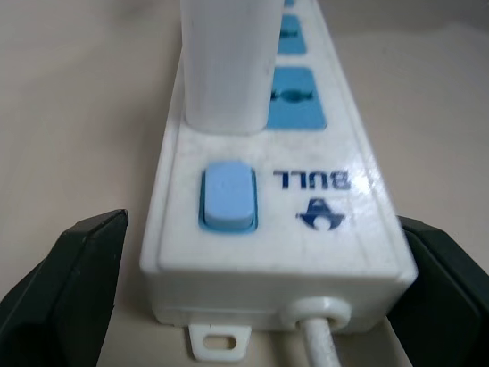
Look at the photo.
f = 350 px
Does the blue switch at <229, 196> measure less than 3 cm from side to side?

Yep.

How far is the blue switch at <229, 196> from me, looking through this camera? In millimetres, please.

81 mm.

